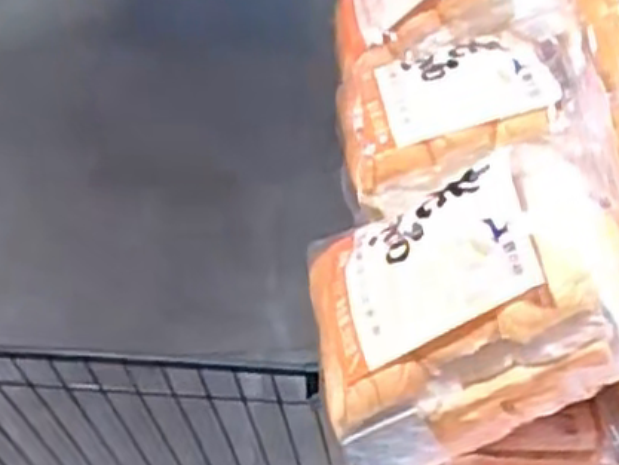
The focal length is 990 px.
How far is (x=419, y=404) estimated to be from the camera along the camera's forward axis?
580 millimetres

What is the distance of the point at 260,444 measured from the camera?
1007 mm

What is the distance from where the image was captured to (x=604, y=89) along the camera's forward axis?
628 millimetres

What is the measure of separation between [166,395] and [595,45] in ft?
1.732

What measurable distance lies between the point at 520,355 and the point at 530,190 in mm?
107

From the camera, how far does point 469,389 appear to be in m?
0.588

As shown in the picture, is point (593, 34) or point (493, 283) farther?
point (593, 34)

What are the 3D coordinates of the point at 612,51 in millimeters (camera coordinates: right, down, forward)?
(210, -126, 672)

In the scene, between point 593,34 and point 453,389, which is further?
point 593,34

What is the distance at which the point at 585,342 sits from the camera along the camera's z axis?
0.565m

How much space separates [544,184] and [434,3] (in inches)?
11.16

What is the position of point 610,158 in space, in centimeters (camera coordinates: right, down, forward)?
(20.0, -5.0, 64.4)

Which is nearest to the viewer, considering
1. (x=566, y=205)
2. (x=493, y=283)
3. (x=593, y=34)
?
(x=493, y=283)

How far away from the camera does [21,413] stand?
1000 mm

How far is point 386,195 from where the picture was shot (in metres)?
0.713

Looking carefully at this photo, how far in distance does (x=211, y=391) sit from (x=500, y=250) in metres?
0.470

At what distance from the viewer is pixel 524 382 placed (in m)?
0.575

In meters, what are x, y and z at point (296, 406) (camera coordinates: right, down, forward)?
(-0.012, 0.167, 0.953)

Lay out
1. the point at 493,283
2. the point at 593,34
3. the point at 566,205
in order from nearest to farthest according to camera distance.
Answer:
the point at 493,283 → the point at 566,205 → the point at 593,34

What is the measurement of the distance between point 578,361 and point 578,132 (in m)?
0.161

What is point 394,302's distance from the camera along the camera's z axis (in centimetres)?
57.8

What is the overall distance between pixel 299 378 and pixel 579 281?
0.429 m
